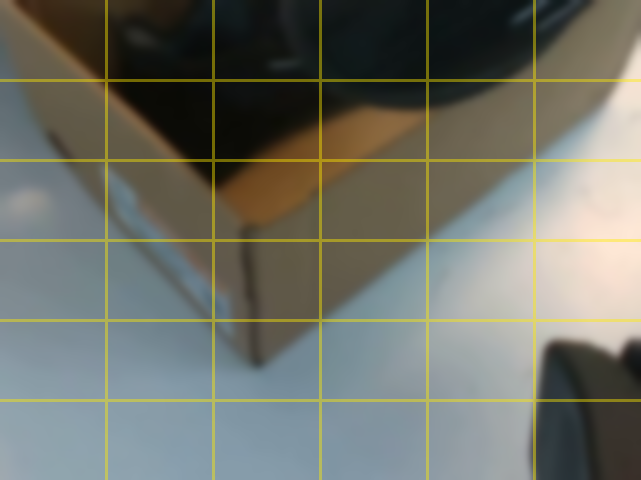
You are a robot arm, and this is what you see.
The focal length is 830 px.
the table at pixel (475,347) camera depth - 46.2 cm.
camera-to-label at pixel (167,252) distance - 44.4 cm.
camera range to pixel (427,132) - 39.5 cm.
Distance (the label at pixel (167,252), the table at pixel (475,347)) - 17.6 cm.
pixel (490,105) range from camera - 42.7 cm.
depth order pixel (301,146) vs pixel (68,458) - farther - Pixel (301,146).
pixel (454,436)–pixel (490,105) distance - 17.0 cm.
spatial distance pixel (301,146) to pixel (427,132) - 14.1 cm.
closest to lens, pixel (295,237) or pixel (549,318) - Pixel (295,237).
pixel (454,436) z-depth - 43.0 cm.
